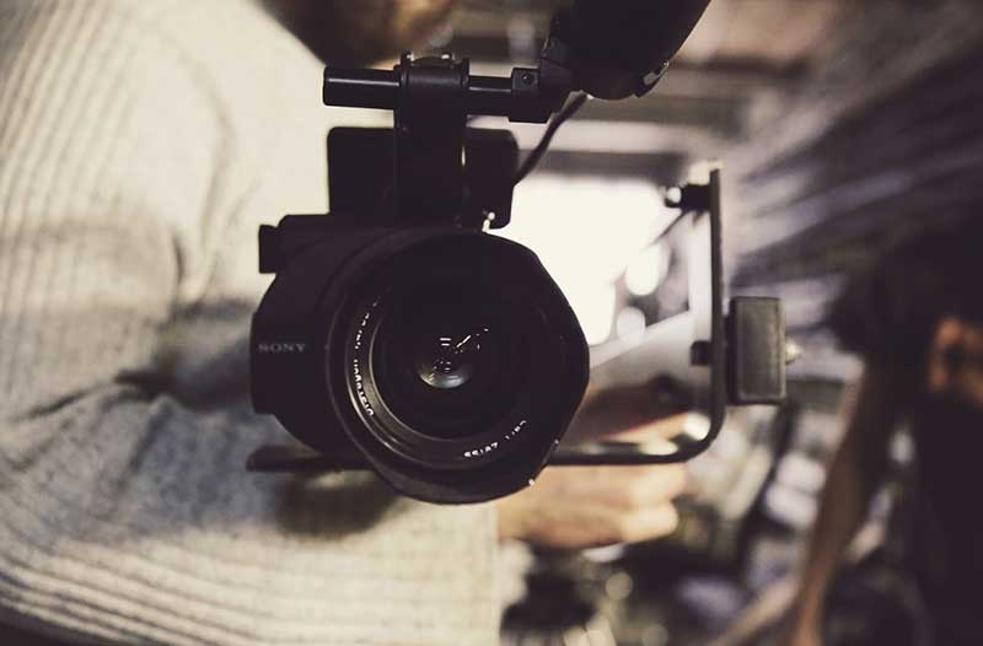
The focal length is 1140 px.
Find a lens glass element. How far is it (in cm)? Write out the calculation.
Location: (446, 359)
Edges: (429, 284), (466, 435)
Apparent size = √((466 - 429)² + (435 - 284)²) = 155 px
True size ≈ 5.7 cm
Distance = focal length × true size / apparent size = 1140 × 5.7 / 155 = 41.9 cm
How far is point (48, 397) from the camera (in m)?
0.45
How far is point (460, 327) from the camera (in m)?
0.42
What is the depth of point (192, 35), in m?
0.51
